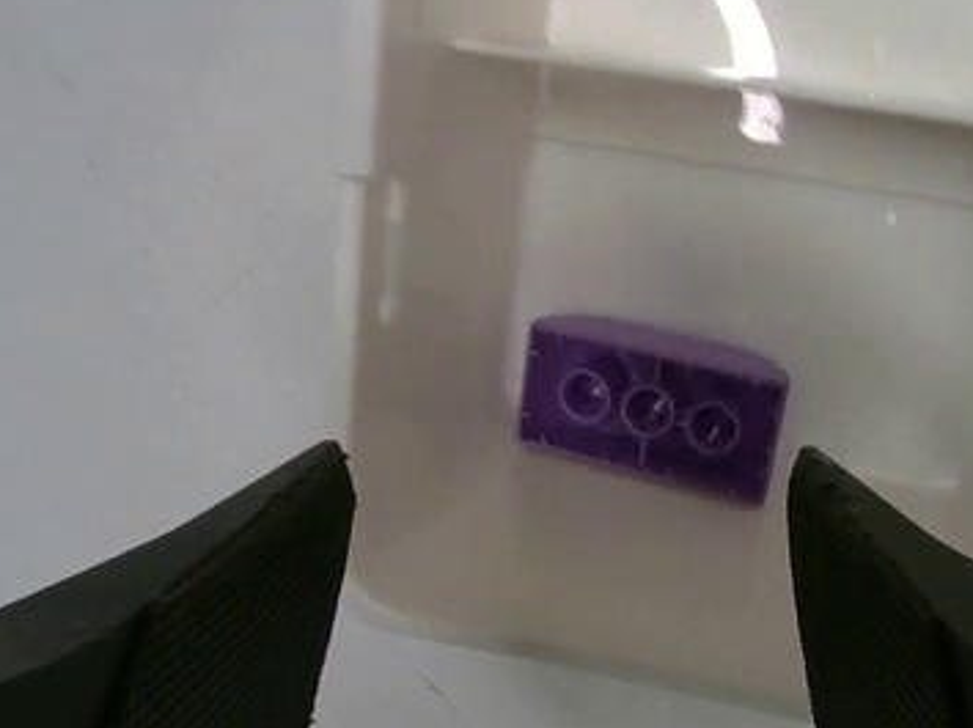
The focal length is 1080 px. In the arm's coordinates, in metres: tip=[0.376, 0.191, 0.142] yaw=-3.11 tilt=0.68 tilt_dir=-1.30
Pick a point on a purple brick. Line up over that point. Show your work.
Purple brick: at (652, 407)
Spot straight below the gripper: (681, 301)
Gap right in the picture ~ -0.004 m
Gap up in the picture ~ -0.023 m
Picture right, in the arm's axes = (cos(yaw), sin(yaw)) = (cos(-3.11), sin(-3.11)) = (-1.000, -0.032)
Picture up, in the arm's axes = (-sin(yaw), cos(yaw)) = (0.032, -1.000)
Move = gap right * picture right + gap up * picture up = -0.004 * (-1.000, -0.032) + (-0.023) * (0.032, -1.000) = (0.003, 0.023) m
New position = tip + move = (0.376, 0.191) + (0.003, 0.023) = (0.379, 0.214) m
Distance to move = sqrt(0.003**2 + 0.023**2) = 0.023 m
Lined up before the move (within 0.02 m)? 0.023 >= 0.02, so no
